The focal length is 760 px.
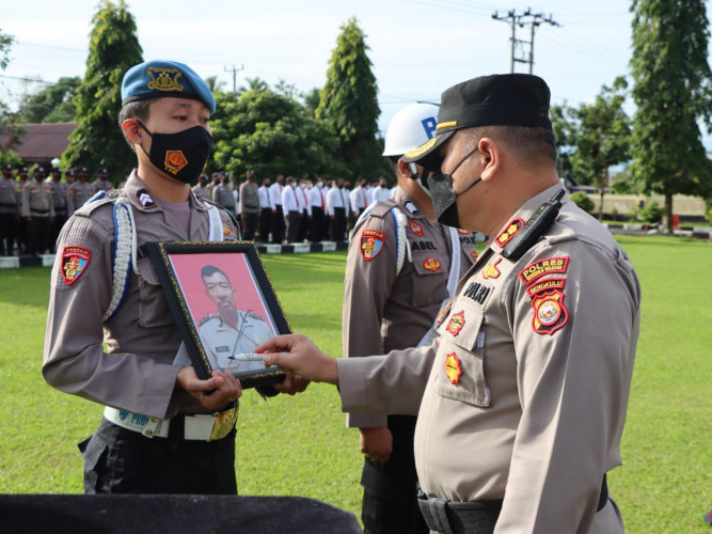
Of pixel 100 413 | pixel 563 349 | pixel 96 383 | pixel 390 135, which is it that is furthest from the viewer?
pixel 100 413

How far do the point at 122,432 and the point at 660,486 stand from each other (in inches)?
132

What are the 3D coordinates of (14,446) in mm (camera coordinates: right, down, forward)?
(-2179, 1147, 4856)

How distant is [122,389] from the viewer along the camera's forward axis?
229cm

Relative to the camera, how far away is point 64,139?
49.9 metres

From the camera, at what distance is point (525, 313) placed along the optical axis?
1584 millimetres

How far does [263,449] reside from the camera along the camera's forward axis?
495cm

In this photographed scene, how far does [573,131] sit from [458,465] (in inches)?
1917

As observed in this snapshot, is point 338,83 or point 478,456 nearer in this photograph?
point 478,456

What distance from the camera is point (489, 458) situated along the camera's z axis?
170 centimetres

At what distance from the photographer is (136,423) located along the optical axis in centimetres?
237

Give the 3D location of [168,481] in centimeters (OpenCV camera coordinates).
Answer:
(-59, 67, 240)

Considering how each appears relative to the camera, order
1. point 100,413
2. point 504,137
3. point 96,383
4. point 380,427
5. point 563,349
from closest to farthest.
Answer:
point 563,349
point 504,137
point 96,383
point 380,427
point 100,413

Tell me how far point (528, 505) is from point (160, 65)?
1.84m

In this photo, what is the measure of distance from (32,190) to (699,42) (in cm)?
3006

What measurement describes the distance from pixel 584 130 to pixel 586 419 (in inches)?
1787

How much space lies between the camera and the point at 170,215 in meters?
2.58

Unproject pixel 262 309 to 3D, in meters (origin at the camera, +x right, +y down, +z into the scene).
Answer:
(-0.31, 0.14, 2.51)

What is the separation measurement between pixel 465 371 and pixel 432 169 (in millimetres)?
599

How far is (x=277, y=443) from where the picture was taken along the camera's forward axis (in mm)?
5061

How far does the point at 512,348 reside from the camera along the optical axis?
5.43ft

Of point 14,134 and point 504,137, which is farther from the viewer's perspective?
point 14,134

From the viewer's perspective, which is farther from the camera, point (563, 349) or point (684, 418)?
point (684, 418)
